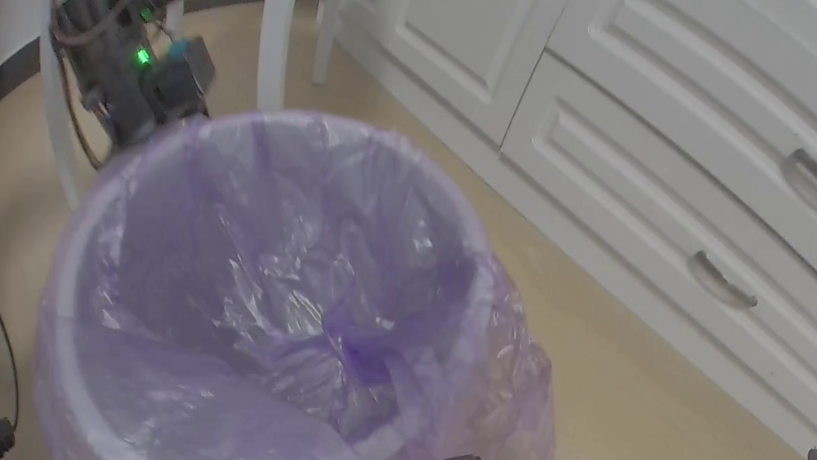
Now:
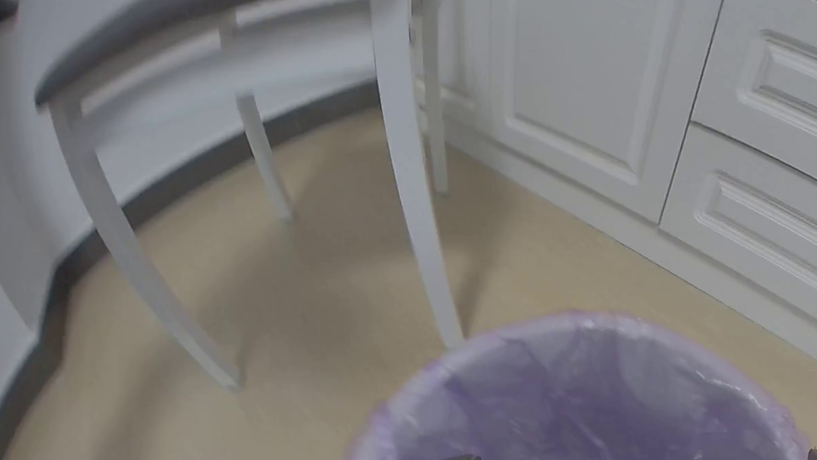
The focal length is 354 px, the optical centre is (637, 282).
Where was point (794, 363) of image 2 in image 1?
[603, 305]
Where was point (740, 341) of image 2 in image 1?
[553, 273]
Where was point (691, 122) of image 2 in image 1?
[545, 50]
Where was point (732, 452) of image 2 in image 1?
[436, 262]
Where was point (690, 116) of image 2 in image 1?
[546, 44]
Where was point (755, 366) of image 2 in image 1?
[561, 297]
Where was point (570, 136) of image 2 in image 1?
[444, 51]
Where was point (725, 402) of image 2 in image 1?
[439, 209]
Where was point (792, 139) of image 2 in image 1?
[626, 76]
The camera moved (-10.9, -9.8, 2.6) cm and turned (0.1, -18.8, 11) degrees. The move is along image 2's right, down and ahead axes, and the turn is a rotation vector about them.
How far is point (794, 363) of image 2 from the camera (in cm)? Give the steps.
In image 1: (603, 305)
Lens distortion: too large to triangulate
Depth ~ 52.8 cm
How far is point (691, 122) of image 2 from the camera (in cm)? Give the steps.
In image 1: (545, 50)
Lens distortion: too large to triangulate
Depth ~ 43.3 cm
